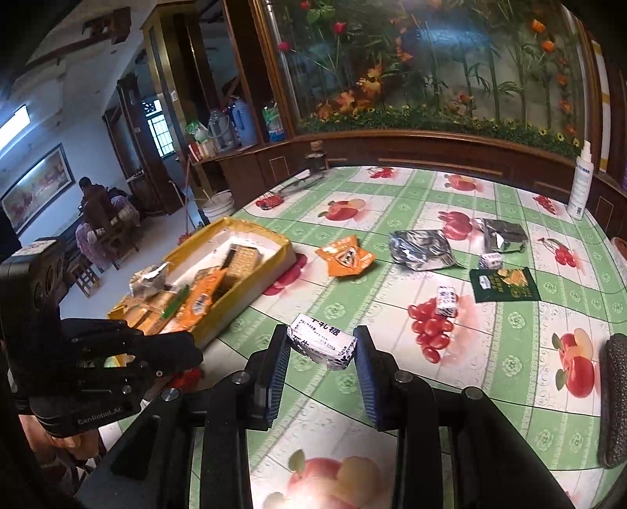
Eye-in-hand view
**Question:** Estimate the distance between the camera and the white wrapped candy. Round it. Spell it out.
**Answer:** Eleven centimetres.

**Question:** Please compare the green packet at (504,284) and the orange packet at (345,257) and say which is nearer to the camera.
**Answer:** The green packet.

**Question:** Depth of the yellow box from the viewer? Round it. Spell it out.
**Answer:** Twenty-eight centimetres.

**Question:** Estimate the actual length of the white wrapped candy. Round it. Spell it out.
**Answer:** Three centimetres.

